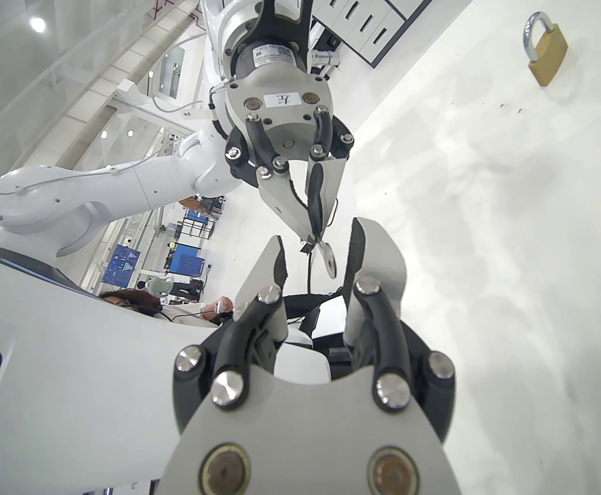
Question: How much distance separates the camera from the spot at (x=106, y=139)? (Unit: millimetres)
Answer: 4252 millimetres

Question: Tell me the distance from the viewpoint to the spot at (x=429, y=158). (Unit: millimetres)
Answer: 301 millimetres

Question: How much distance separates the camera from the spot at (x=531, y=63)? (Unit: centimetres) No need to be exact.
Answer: 19 centimetres

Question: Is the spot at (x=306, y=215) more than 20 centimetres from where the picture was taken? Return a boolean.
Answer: false

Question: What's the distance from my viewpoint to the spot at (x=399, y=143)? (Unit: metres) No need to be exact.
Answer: 0.36 metres

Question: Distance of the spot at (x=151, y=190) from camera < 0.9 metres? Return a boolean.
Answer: true

